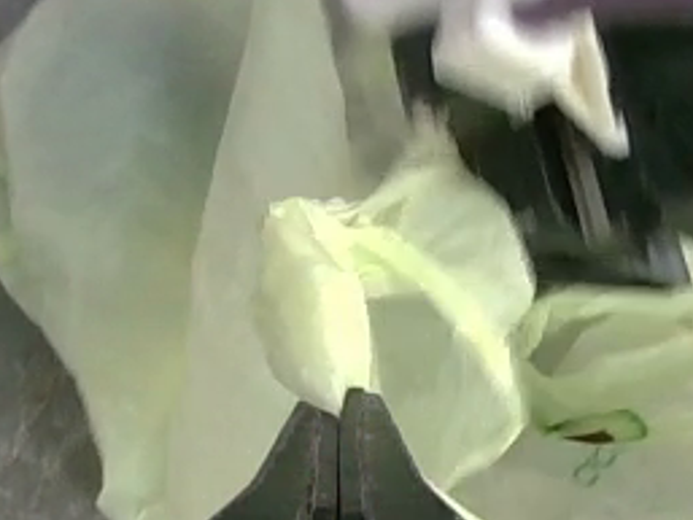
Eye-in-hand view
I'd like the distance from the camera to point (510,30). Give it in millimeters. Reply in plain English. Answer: Point (510,30) is at a depth of 188 mm.
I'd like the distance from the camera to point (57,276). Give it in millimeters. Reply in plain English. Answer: Point (57,276) is at a depth of 342 mm.
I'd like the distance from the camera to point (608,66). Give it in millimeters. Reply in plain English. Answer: Point (608,66) is at a depth of 240 mm.
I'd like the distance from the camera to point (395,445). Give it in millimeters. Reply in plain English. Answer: Point (395,445) is at a depth of 123 mm.
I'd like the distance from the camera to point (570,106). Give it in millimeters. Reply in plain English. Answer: Point (570,106) is at a depth of 222 mm.
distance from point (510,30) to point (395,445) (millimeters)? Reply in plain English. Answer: The segment joining point (510,30) and point (395,445) has a length of 94 mm.
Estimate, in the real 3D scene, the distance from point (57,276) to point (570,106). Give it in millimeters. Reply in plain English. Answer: Between point (57,276) and point (570,106), the distance is 188 mm.
